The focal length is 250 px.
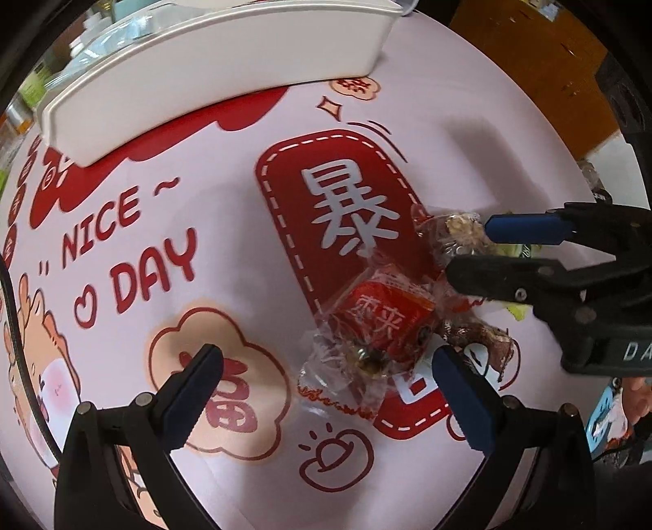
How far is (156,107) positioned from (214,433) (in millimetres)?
228

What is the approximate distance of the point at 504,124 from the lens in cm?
20.8

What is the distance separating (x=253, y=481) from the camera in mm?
105

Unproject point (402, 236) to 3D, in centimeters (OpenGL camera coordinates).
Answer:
(4.9, 2.5, -14.9)

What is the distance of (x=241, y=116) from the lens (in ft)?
0.52

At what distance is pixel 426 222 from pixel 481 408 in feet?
0.40

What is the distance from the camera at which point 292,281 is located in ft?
0.44

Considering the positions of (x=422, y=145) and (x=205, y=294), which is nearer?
(x=205, y=294)

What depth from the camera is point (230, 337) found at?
0.407 feet

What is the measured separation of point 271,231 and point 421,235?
9.3 cm

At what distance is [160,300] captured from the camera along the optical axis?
0.404 ft

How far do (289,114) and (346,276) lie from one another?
13.3 centimetres

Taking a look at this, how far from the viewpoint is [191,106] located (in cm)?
14.6

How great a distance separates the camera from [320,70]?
0.16 m

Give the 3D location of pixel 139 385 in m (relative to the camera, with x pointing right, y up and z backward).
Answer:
(-0.110, -0.065, -0.109)

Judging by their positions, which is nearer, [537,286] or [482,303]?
[537,286]

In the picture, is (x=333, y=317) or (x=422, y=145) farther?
(x=422, y=145)

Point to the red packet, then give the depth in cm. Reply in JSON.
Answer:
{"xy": [383, 318], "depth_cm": 10.4}
